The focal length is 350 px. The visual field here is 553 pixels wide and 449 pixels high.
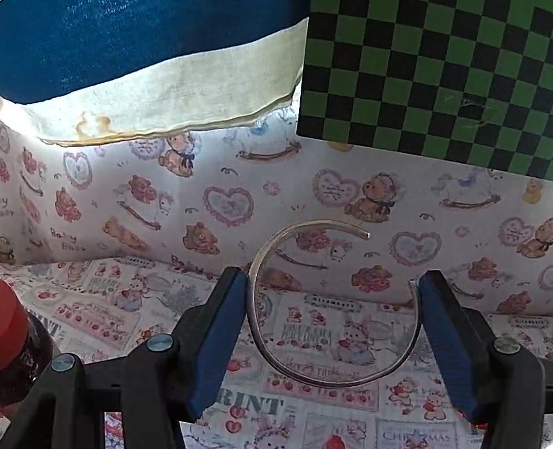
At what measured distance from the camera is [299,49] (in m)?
0.155

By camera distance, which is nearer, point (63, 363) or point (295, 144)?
point (63, 363)

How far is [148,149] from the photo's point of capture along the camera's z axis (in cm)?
22.6

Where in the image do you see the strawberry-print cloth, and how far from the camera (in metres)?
[321, 448], 0.169 metres

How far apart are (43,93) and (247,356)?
20.1 cm

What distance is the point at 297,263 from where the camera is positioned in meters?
0.255

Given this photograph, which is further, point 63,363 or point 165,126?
point 165,126

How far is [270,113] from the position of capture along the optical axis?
196mm

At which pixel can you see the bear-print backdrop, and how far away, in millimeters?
[445,215], 208 millimeters

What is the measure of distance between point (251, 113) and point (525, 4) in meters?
0.148

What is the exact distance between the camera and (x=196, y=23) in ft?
0.435

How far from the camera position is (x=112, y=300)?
0.254 m

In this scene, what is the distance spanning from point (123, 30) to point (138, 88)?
0.033 m

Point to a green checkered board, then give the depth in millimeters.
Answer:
[463, 44], 126 millimeters

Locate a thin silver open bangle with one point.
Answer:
(274, 340)

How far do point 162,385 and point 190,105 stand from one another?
13.5 cm

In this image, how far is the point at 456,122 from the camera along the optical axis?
15.1cm

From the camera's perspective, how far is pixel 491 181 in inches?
7.29

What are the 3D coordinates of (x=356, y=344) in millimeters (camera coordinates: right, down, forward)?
(53, 85, 231)

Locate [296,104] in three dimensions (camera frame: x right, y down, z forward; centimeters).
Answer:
(1.0, -6.5, 18.4)

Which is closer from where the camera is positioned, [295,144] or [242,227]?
[295,144]
